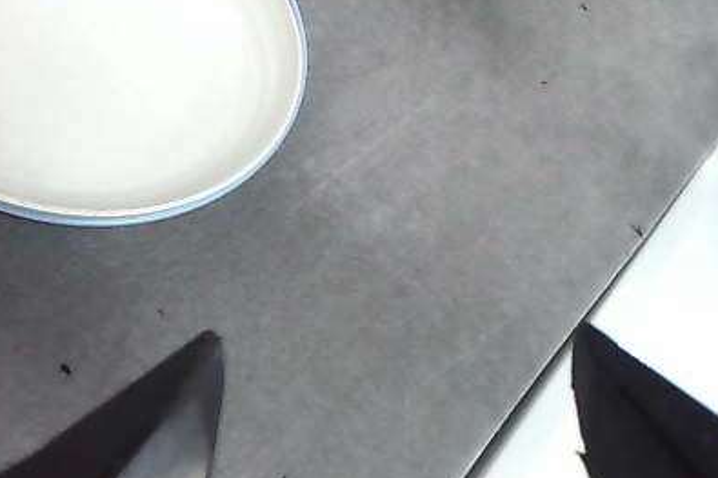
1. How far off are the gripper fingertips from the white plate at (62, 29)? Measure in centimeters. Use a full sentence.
The white plate at (62, 29) sits 32.3 cm from the gripper's fingertips.
